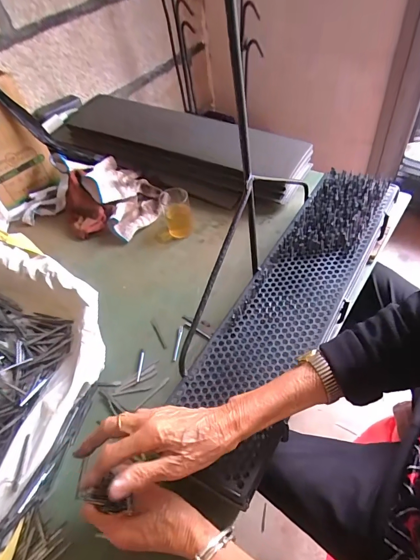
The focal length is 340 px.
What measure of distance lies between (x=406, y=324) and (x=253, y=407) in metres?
0.183

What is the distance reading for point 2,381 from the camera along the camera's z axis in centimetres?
55.8

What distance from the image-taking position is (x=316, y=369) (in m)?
0.348

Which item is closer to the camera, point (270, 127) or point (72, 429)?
point (72, 429)

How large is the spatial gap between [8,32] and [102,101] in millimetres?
258

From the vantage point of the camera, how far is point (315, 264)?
1.800 ft

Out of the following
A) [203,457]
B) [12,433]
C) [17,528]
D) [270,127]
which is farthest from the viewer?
[270,127]

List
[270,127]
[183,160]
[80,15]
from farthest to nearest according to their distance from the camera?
1. [270,127]
2. [80,15]
3. [183,160]

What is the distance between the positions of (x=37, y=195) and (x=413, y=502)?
0.906 metres

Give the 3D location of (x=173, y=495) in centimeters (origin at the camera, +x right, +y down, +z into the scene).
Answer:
(-4.0, 23.5, 35.2)

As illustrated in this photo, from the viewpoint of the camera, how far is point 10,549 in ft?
1.243

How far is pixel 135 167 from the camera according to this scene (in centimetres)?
86.9

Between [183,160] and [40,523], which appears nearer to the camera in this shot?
[40,523]

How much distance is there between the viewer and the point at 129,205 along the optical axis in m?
0.766

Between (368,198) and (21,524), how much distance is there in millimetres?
705

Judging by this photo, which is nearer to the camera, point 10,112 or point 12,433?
point 12,433

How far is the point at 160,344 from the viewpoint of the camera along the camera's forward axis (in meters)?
0.568

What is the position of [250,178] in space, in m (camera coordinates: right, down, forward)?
(0.051, -0.120, 0.436)

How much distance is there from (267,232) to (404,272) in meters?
0.986

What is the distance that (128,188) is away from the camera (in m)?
0.805

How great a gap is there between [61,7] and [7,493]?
47.05 inches

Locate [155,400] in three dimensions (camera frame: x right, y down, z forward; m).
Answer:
(-0.080, 0.180, 0.499)

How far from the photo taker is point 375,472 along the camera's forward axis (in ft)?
1.467
